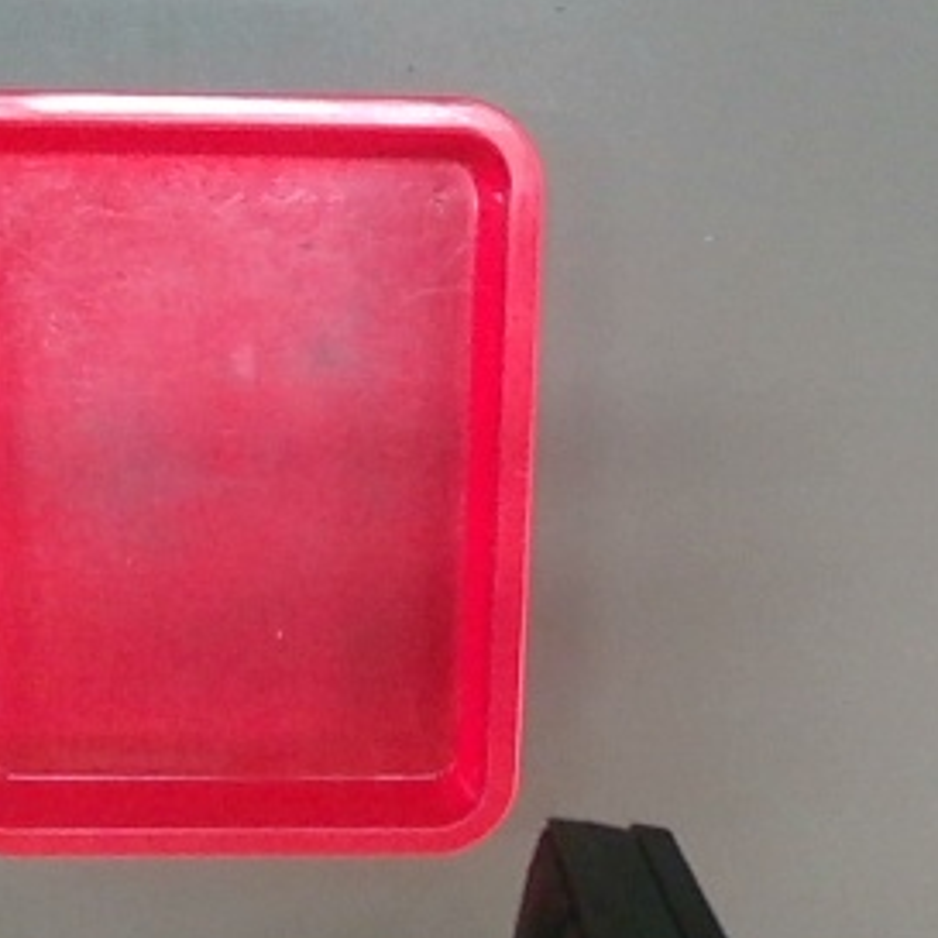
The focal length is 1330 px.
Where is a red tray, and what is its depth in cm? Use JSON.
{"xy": [225, 331], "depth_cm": 58.3}
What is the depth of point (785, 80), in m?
0.57
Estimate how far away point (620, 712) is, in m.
0.62
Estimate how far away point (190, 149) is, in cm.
56.6
